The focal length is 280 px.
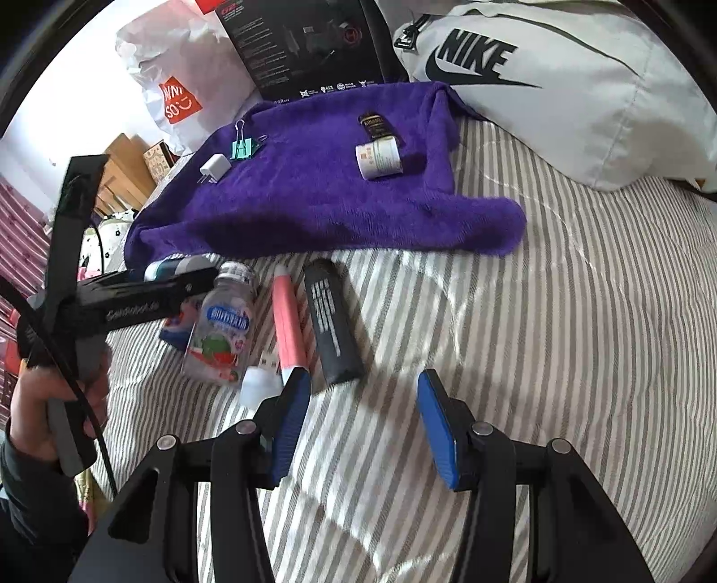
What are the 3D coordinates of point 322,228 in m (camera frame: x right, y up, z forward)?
(-0.025, 0.047, 0.162)

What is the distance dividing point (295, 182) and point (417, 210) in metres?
0.147

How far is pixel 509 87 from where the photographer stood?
149mm

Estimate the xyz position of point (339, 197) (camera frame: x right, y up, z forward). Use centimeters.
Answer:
(-2.0, 8.4, 20.5)

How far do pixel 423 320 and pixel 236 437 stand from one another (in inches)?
4.41

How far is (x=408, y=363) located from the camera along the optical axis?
0.463ft

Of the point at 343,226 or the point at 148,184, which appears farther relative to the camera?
the point at 148,184

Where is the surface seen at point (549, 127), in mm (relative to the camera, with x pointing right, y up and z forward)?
(145, 139, 146)

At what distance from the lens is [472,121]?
0.742ft

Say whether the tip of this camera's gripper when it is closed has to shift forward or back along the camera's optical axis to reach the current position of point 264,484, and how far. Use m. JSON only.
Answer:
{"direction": "back", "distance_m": 0.073}

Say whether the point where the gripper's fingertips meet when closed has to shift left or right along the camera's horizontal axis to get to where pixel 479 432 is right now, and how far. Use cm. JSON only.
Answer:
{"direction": "right", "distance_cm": 3.4}

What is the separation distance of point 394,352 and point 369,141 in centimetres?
20.2

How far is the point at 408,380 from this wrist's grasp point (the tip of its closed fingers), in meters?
0.023

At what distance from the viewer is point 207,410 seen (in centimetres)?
15.7

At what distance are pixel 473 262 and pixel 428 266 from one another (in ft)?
0.091

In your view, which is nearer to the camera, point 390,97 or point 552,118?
point 552,118

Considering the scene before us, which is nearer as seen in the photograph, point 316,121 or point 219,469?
point 219,469

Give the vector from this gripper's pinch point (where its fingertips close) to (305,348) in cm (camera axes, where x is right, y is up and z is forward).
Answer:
(-3.6, 1.1, 3.1)

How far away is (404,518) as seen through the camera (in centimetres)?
10.5

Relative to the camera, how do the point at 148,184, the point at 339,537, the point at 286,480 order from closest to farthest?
the point at 339,537, the point at 286,480, the point at 148,184

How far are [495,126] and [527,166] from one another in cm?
7.2

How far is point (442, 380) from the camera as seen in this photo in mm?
133

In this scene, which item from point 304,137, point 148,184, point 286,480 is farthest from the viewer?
point 148,184

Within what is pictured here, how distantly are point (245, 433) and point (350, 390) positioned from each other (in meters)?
0.080

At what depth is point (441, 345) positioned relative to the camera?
0.462ft

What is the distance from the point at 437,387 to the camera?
9.9 centimetres

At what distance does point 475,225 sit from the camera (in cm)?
13.0
